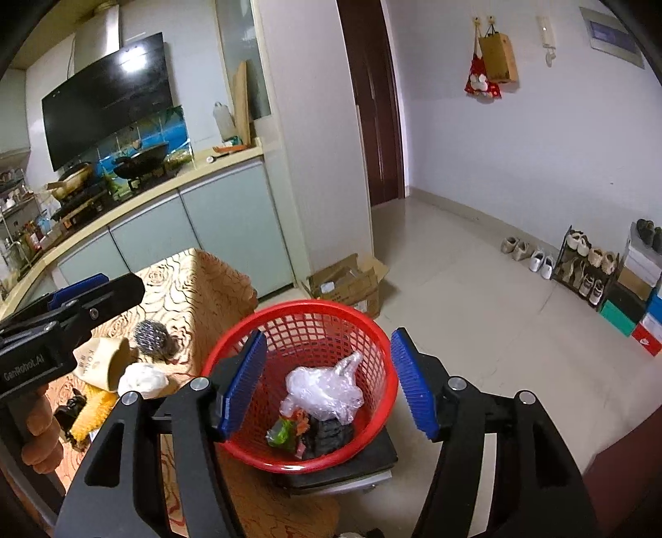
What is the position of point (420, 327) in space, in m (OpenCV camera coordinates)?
(0.410, 0.246, 1.070)

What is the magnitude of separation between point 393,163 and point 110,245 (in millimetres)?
2161

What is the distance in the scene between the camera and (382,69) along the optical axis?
1562 millimetres

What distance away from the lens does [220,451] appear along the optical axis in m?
0.191

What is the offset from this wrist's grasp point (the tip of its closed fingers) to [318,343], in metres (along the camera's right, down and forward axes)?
(-0.016, 0.063, 0.215)

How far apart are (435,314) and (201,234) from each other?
3.674 feet

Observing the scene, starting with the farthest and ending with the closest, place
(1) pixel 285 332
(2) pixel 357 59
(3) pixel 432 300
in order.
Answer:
1. (2) pixel 357 59
2. (3) pixel 432 300
3. (1) pixel 285 332

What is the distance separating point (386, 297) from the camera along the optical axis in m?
1.255

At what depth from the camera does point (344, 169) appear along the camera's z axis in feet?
2.985

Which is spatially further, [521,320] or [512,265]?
[512,265]

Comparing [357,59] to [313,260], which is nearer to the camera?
[313,260]

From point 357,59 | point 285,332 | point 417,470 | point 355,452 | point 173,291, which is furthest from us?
point 357,59

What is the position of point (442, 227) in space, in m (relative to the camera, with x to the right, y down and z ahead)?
(0.834, -0.325, 1.729)

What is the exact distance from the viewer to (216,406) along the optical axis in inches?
2.71

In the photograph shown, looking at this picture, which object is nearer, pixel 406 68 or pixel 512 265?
pixel 512 265

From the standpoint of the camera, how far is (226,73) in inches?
42.57

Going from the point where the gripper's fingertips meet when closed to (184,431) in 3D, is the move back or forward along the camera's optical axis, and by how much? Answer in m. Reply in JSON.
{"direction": "back", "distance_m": 0.077}

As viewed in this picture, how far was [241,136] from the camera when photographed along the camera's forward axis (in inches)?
38.32

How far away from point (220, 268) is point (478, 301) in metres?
1.158

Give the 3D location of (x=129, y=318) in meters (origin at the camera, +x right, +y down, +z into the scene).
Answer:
(-0.342, 0.081, 0.333)

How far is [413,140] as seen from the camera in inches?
75.37

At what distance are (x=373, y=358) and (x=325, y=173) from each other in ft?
2.494

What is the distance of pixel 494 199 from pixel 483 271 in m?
0.644

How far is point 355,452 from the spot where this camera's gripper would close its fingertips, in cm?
11.5

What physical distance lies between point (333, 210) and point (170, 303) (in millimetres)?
742

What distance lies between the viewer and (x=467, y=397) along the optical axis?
0.218 feet

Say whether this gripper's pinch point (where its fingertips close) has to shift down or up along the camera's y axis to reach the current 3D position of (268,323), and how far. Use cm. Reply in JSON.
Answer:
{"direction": "down", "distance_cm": 2.9}
